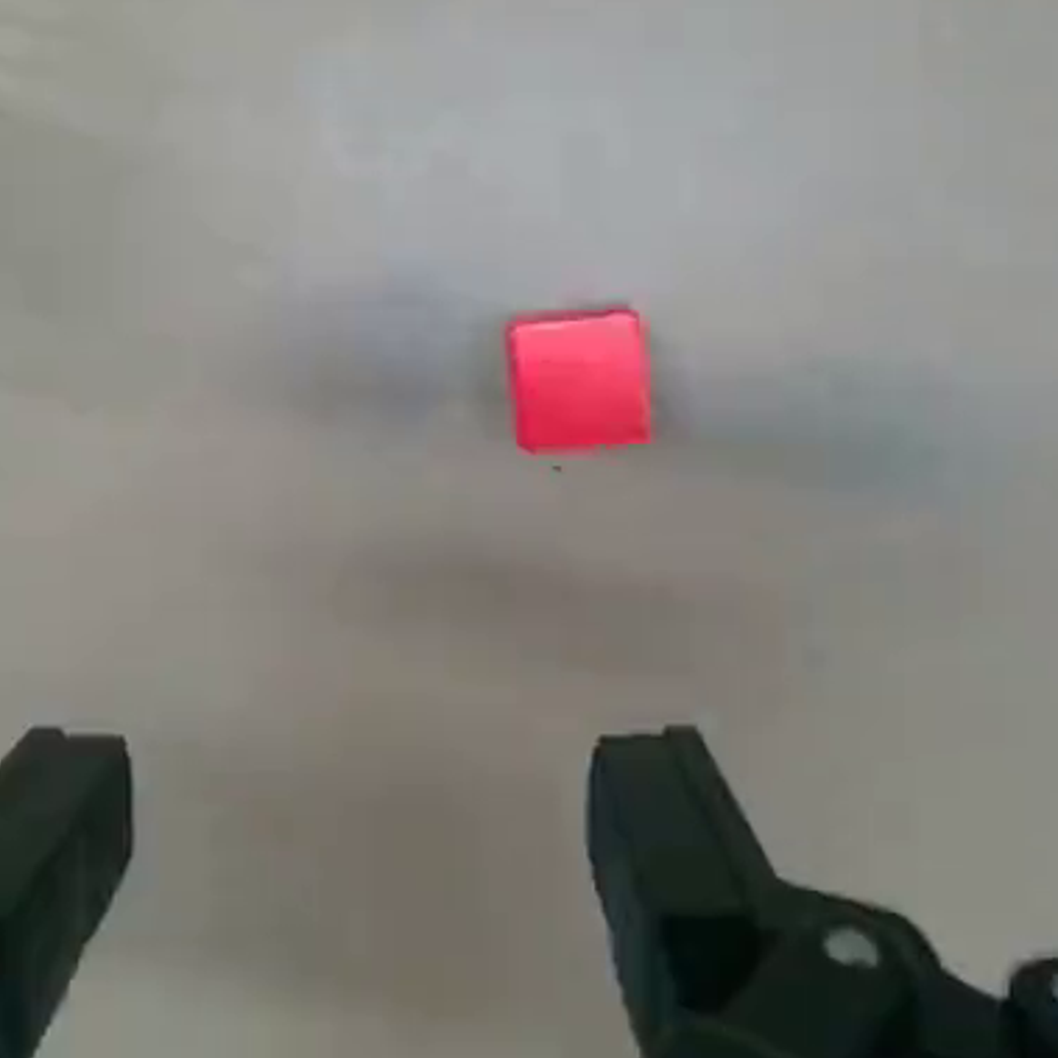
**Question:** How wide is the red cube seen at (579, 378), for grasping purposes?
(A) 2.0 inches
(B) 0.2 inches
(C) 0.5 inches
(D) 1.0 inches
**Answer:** A

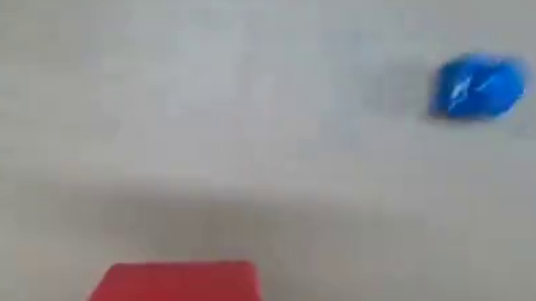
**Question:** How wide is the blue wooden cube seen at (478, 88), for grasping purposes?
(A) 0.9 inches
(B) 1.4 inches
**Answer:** B

